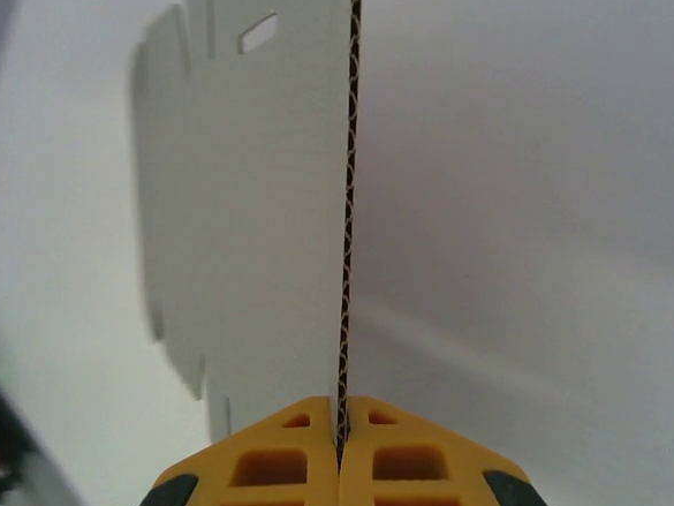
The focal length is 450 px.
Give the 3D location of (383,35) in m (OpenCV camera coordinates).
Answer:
(0.028, -0.130, 0.267)

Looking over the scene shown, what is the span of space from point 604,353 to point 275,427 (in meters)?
0.162

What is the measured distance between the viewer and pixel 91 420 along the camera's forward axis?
36.3 cm

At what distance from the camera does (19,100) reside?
20.71 inches

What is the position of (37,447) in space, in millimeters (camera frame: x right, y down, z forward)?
(-266, 173, 399)

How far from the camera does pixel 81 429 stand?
368mm

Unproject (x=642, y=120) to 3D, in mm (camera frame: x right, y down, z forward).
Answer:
(130, -57, 189)

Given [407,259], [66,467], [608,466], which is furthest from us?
[66,467]

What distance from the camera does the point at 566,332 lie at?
19.3 centimetres

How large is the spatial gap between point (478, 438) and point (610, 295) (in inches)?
3.39

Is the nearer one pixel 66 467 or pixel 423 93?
pixel 423 93

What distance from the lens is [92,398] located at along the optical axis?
0.366 metres

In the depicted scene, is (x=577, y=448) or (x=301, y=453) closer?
(x=301, y=453)

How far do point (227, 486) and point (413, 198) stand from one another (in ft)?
0.648

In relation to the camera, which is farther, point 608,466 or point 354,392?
point 354,392

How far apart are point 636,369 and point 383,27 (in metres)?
0.223

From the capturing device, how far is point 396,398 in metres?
0.230

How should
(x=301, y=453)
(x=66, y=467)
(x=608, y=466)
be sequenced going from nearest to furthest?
1. (x=301, y=453)
2. (x=608, y=466)
3. (x=66, y=467)

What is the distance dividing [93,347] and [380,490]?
1.246 feet

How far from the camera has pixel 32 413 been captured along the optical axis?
0.411m

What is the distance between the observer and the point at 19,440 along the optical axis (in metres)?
0.417

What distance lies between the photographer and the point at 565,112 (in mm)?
206

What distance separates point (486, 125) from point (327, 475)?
203mm
